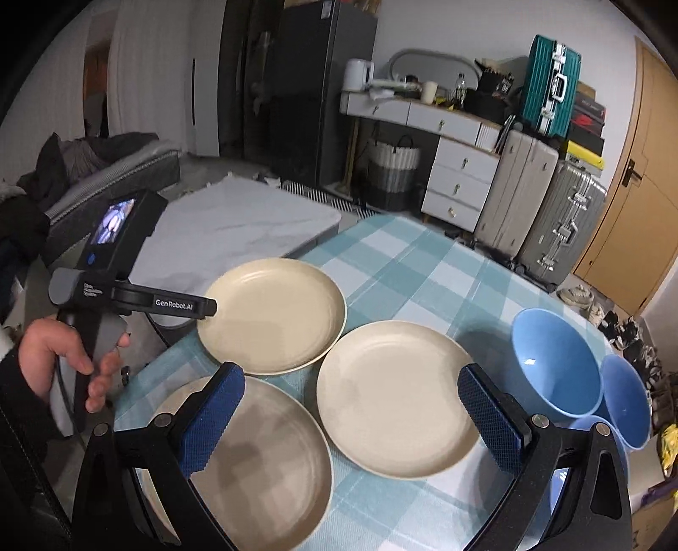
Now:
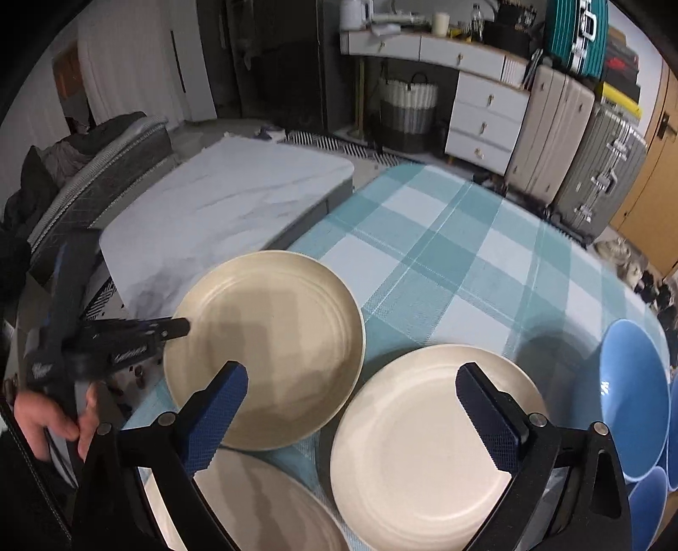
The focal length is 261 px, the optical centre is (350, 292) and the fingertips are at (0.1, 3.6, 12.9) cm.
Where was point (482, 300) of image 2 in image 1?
[429, 304]
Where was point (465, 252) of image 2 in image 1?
[419, 275]
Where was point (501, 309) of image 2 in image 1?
[444, 311]
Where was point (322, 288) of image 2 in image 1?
[317, 284]
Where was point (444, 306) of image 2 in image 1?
[400, 306]
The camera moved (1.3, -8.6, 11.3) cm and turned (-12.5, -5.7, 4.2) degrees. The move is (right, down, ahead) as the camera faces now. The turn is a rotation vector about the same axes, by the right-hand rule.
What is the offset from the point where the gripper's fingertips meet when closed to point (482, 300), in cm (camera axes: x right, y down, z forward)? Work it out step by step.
Match in image 1: (429, 304)
Lens distortion: small
Corrected for the turn = (429, 304) rotated by (12.5, 5.7, -4.2) degrees = (459, 239)
Disparity in y = 239 − 300 = -61 px
Pixels from centre = 239 − 292 = -53 px
Depth = (focal length × move down − pixels from centre × move ahead) ÷ disparity = (261 × (-8.6) − (-53) × 11.3) ÷ (-61) = (-2244.6 − (-598.9)) ÷ (-61) = -1645.7 ÷ (-61) = 27.0 cm
Right of the camera ≈ 15.1 cm
Down from the camera ≈ 0.9 cm
From the fingertips = (right, down, depth) − fingertips = (15.1, 0.9, 27.0) − (0.1, 3.6, 12.9) = (15.0, -2.7, 14.1) cm
Between the fingers? no
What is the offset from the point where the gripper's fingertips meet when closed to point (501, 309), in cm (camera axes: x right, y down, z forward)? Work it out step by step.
Match in image 1: (444, 311)
Lens distortion: large, but it mostly cancels out here
Corrected for the turn = (444, 311) rotated by (12.5, 5.7, -4.2) degrees = (475, 245)
Disparity in y = 245 − 309 = -64 px
Pixels from centre = 245 − 292 = -47 px
Depth = (focal length × move down − pixels from centre × move ahead) ÷ disparity = (261 × (-8.6) − (-47) × 11.3) ÷ (-64) = (-2244.6 − (-531.1)) ÷ (-64) = -1713.5 ÷ (-64) = 26.8 cm
Right of the camera ≈ 17.7 cm
Down from the camera ≈ 1.9 cm
From the fingertips = (right, down, depth) − fingertips = (17.7, 1.9, 26.8) − (0.1, 3.6, 12.9) = (17.6, -1.7, 13.9) cm
Between the fingers? no
